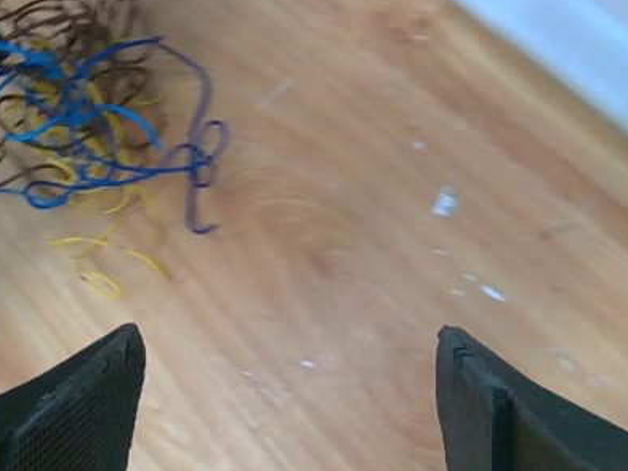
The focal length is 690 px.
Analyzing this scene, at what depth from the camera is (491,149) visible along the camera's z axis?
11.25 inches

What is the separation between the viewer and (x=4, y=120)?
340 millimetres

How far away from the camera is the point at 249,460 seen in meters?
0.274

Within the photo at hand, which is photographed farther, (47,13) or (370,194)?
(47,13)

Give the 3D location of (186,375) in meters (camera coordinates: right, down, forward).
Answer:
(-0.053, 0.059, 0.289)

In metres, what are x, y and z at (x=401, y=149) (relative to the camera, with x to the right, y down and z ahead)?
(0.037, -0.036, 0.295)

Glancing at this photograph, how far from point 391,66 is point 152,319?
0.153 metres

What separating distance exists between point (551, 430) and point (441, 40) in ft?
0.801

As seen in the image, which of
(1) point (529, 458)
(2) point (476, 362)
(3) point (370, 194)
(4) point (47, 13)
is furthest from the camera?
(4) point (47, 13)

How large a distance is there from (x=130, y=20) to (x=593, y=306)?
25.4 cm

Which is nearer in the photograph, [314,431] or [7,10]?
[314,431]

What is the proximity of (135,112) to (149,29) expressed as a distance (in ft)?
0.149

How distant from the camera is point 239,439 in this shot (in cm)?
27.7

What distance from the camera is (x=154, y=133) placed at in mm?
324

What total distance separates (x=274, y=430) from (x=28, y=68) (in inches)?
7.00

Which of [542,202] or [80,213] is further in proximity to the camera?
[80,213]

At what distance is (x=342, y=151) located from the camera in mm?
301

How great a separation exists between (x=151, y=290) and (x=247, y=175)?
0.217 feet

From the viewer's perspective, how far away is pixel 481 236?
0.909ft

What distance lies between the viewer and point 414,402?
0.870 ft

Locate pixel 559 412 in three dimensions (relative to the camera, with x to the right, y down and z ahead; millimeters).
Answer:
(35, 25, 96)

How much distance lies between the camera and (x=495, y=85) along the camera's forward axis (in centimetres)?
29.3

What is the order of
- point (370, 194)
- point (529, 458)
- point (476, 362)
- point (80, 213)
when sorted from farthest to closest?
point (80, 213) → point (370, 194) → point (476, 362) → point (529, 458)
